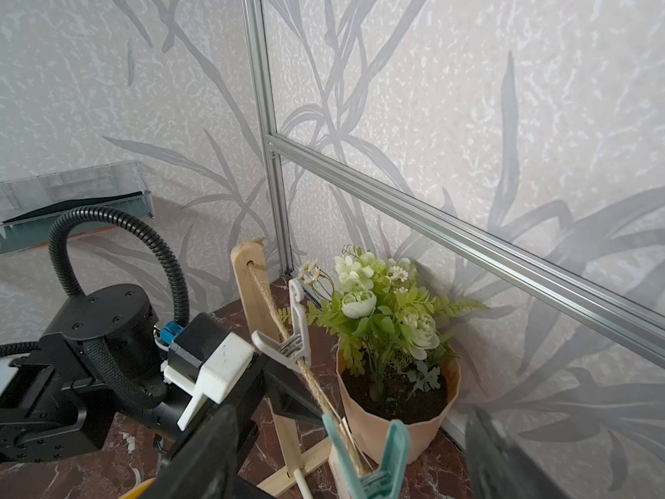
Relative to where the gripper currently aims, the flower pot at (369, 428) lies 2.8 centimetres to the right and 34.5 centimetres down.
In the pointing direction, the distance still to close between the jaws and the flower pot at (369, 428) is 23.2 centimetres.
